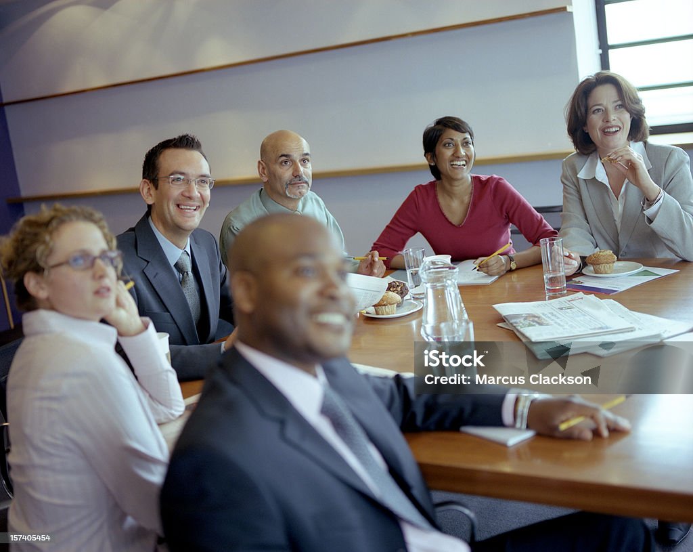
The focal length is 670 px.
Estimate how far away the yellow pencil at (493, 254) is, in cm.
247.3
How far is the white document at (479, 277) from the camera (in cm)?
246.1
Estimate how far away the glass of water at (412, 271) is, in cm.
237.3
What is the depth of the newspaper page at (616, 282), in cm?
214.6
